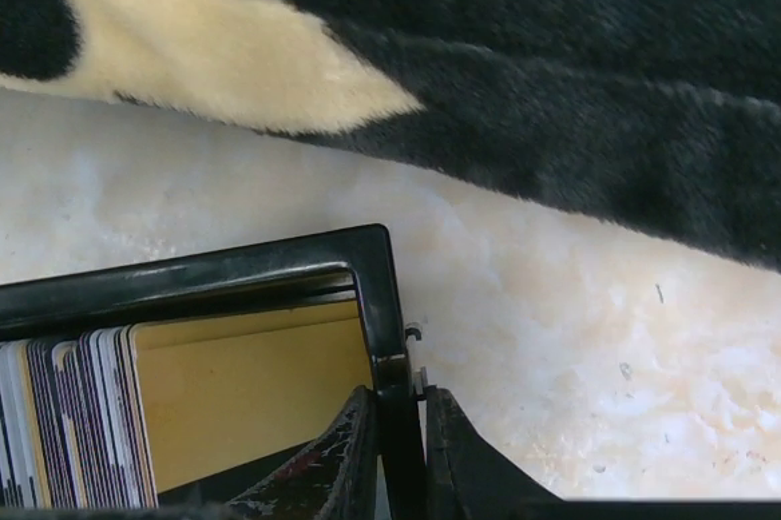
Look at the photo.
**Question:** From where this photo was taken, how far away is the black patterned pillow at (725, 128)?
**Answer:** 0.098 m

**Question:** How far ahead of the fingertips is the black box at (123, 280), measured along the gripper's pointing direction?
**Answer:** 0.016 m

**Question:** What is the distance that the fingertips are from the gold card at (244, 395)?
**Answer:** 0.044 m

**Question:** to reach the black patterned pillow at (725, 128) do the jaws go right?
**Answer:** yes

